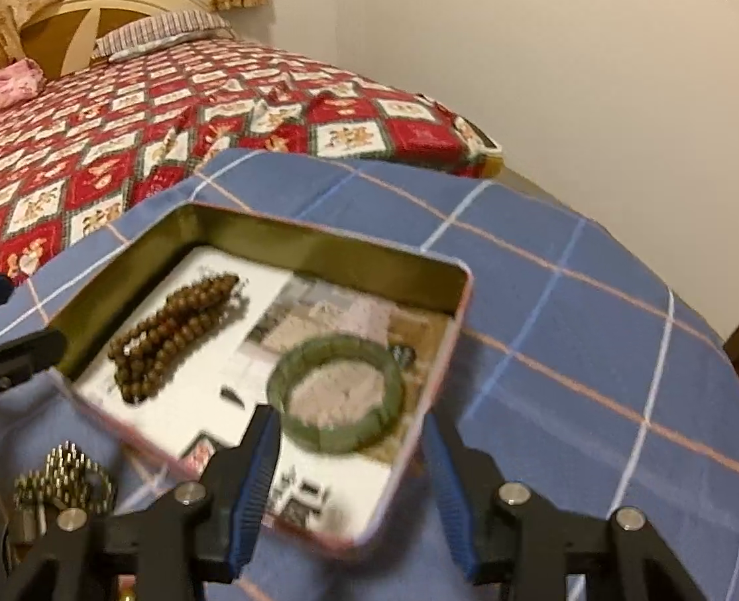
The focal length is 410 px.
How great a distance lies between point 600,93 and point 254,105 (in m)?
1.049

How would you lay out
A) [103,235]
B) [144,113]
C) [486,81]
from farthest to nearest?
1. [486,81]
2. [144,113]
3. [103,235]

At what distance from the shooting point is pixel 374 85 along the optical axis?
25.84 inches

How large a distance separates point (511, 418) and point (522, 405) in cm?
1.0

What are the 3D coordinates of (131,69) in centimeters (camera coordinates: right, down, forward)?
(-79.9, -80.6, 105.2)

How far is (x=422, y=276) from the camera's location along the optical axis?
0.720ft

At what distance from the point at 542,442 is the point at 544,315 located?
8.8 cm

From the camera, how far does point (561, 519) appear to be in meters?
0.067

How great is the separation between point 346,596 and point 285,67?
86.5cm

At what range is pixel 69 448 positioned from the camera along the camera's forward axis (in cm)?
16.1

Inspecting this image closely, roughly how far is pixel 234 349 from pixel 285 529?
0.409 feet

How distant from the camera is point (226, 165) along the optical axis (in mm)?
331

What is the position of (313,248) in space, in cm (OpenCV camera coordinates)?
(-3.3, -3.1, 23.9)

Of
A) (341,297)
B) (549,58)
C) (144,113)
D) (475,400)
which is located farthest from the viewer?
(549,58)

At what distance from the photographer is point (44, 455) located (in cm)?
15.8

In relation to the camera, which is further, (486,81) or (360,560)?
(486,81)

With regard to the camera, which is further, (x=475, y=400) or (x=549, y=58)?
(x=549, y=58)

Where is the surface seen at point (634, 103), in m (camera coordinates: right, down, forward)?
(0.765, -0.565, 0.876)

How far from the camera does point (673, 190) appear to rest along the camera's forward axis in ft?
2.915

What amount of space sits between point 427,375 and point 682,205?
113.9 cm

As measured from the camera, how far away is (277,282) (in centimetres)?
25.7

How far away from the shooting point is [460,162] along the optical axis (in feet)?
1.594

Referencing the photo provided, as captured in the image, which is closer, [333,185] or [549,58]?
[333,185]
